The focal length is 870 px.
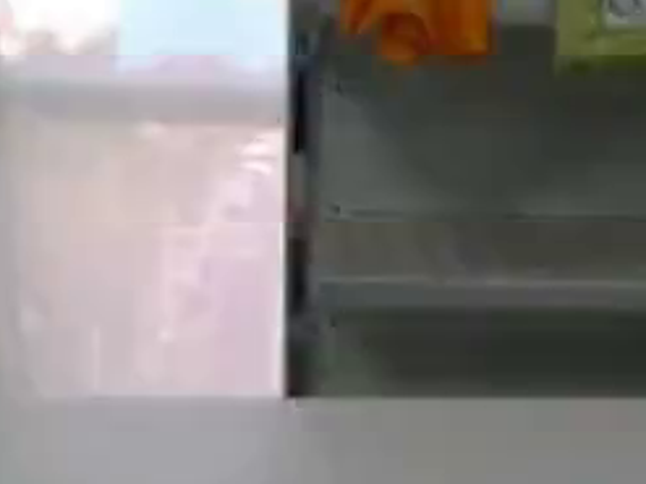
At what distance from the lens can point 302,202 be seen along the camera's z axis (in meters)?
1.025

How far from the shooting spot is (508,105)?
1.477 meters

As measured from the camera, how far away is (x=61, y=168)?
1716 millimetres

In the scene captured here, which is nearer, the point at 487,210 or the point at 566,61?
the point at 566,61

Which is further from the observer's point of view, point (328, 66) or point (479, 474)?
point (328, 66)

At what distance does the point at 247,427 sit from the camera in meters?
0.555

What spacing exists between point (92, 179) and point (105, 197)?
0.138 feet

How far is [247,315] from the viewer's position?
173.9cm

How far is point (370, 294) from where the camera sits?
1132 millimetres

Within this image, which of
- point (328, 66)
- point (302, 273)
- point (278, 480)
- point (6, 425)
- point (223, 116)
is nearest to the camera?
point (278, 480)

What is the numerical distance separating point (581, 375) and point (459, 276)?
1.688 feet

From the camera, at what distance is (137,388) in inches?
70.52

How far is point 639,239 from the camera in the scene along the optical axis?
4.548 feet

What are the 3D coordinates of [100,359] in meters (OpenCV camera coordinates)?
(-0.457, 0.245, 1.788)

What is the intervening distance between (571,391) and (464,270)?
0.498 m

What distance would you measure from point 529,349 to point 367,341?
0.967 ft

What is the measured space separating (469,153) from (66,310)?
0.869 metres

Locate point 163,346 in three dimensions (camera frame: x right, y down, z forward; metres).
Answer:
(-0.324, 0.216, 1.769)

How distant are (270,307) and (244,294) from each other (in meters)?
0.058

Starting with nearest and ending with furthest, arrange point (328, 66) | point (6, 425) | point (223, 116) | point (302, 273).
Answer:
point (6, 425) < point (302, 273) < point (328, 66) < point (223, 116)

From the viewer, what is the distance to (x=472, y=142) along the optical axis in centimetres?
149.0

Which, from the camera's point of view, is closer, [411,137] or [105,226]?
[411,137]

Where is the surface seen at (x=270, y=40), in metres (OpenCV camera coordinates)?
(-0.093, -0.362, 1.627)
